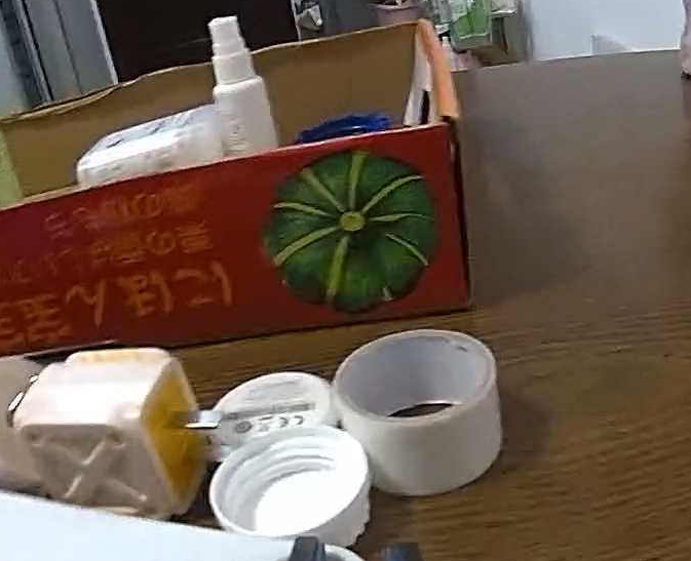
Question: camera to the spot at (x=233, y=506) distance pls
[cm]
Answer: 18.3 cm

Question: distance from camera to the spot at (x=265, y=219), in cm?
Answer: 25.8 cm

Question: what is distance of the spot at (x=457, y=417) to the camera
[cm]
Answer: 18.6 cm

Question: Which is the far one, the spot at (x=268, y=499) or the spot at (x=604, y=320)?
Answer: the spot at (x=604, y=320)

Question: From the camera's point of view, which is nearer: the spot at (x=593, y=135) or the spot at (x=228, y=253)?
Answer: the spot at (x=228, y=253)

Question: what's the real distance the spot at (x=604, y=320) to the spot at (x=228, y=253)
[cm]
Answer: 13.3 cm

